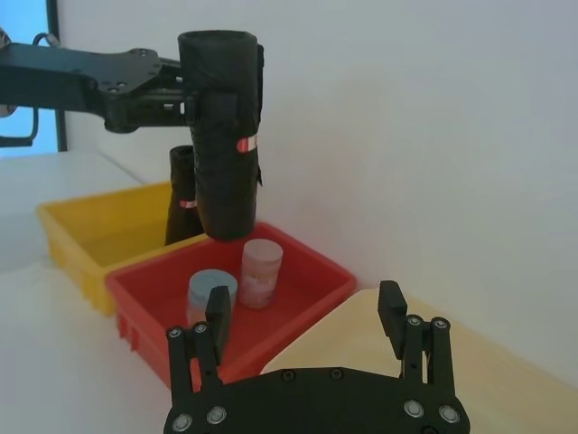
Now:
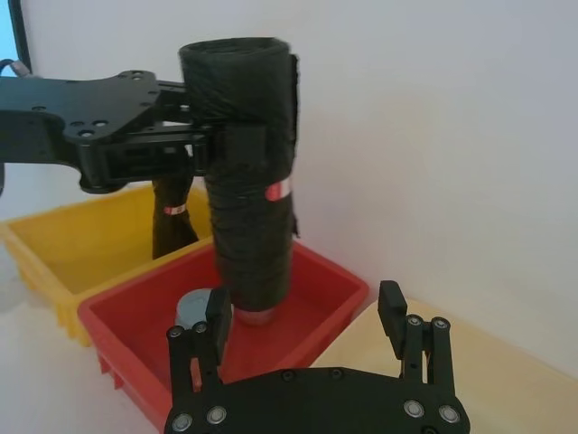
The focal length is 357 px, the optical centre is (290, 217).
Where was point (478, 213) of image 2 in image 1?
[448, 220]
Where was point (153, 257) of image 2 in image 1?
[166, 243]
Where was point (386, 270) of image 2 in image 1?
[369, 267]
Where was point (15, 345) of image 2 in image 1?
[47, 308]
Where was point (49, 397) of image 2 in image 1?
[75, 351]
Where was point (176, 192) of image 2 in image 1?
[189, 186]
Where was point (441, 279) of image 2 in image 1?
[416, 276]
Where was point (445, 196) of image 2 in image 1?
[421, 204]
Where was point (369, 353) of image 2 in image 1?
[351, 337]
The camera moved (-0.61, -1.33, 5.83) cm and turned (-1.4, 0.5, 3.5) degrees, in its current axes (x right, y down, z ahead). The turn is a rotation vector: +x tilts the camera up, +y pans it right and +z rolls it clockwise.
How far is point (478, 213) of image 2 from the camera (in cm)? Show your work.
In image 1: (448, 220)
Lens distortion: small
Without the rotation = (448, 220) rotated by (1.4, -0.5, -3.5) degrees = (444, 202)
Shift in x = 444 - 478 = -34 px
Pixels from centre = 444 - 290 = 154 px
Depth = (focal length × move right - pixels from centre × move ahead) / shift = (357 × (-0.61) - 154 × 5.83) / (-34) = (-217.77 - 897.82) / (-34) = -1115.59 / (-34) = 32.8 cm
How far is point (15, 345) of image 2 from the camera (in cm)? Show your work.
In image 1: (47, 308)
Lens distortion: small
Without the rotation = (47, 308) rotated by (1.4, -0.5, -3.5) degrees = (50, 314)
Shift in x = 50 - 15 = 35 px
Pixels from centre = 50 - 290 = -240 px
Depth = (focal length × move right - pixels from centre × move ahead) / shift = (357 × (-0.61) - (-240) × 5.83) / 35 = (-217.77 - (-1399.2)) / 35 = 1181.43 / 35 = 33.8 cm
